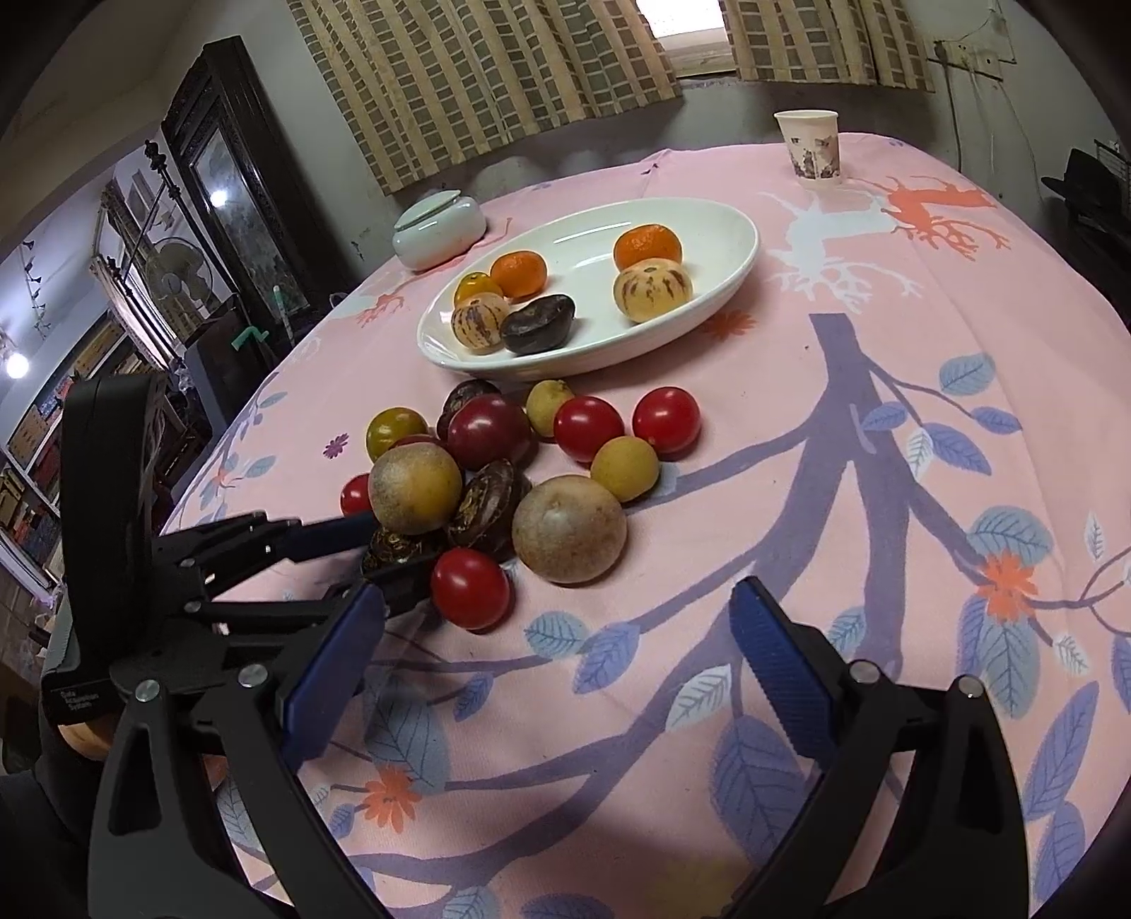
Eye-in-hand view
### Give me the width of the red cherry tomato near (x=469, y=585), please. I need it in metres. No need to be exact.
Width-wise, the red cherry tomato near (x=469, y=585) comes in at 0.03 m.

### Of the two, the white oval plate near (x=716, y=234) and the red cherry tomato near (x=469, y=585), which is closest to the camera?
Of the white oval plate near (x=716, y=234) and the red cherry tomato near (x=469, y=585), the one in front from the camera's view is the red cherry tomato.

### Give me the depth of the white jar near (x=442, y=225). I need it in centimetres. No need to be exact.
The white jar near (x=442, y=225) has a depth from the camera of 51 cm.

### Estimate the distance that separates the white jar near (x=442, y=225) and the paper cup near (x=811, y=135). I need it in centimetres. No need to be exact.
A straight line from the white jar near (x=442, y=225) to the paper cup near (x=811, y=135) would be 46 cm long.

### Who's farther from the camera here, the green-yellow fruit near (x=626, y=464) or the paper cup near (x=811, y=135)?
In terms of distance to the camera, between the green-yellow fruit near (x=626, y=464) and the paper cup near (x=811, y=135) the larger belongs to the paper cup.

